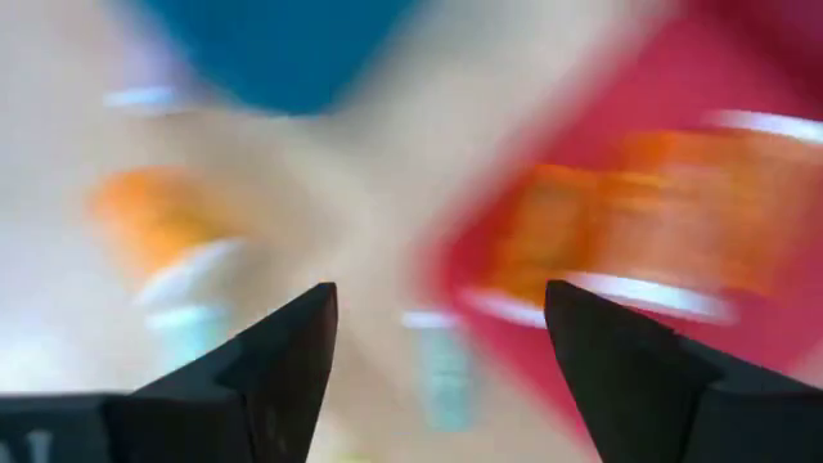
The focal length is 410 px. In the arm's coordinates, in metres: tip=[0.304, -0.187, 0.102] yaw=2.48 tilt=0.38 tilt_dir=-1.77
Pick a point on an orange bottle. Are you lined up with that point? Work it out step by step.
Orange bottle: pixel (643, 232)
Spot straight below the gripper: (469, 260)
Gap right in the picture: about 0.087 m
Gap up in the picture: about 0.016 m
Picture right, in the arm's axes = (cos(yaw), sin(yaw)) = (cos(2.48), sin(2.48)) = (-0.789, 0.614)
Picture up, in the arm's axes = (-sin(yaw), cos(yaw)) = (-0.614, -0.789)
Move = gap right * picture right + gap up * picture up = 0.087 * (-0.789, 0.614) + 0.016 * (-0.614, -0.789) = (-0.078, 0.041) m
New position = tip + move = (0.304, -0.187) + (-0.078, 0.041) = (0.226, -0.146) m
Length of the move = sqrt((-0.078)^2 + 0.041^2) = 0.088 m
Lined up (within 0.02 m)? 0.088 >= 0.02, so no
